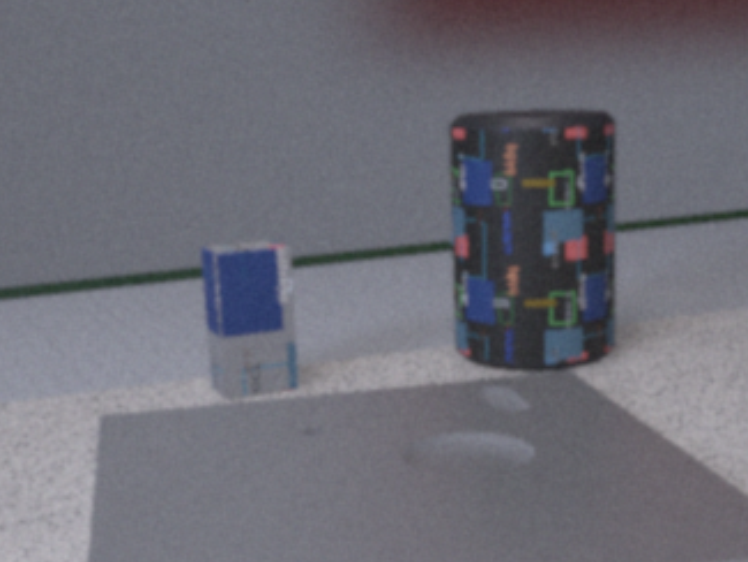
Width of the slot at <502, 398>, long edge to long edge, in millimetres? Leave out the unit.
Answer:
14
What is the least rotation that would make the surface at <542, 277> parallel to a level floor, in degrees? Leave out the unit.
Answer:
90
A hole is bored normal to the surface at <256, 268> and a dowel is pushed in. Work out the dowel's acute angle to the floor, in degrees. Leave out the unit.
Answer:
0
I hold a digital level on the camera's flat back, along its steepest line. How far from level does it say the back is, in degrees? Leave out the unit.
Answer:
80
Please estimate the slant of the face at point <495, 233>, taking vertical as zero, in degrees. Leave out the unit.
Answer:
0
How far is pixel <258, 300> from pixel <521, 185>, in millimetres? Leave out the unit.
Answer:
120
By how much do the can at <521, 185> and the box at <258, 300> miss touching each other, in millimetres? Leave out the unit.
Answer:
79
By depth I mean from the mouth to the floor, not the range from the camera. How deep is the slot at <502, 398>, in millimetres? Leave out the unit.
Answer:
4
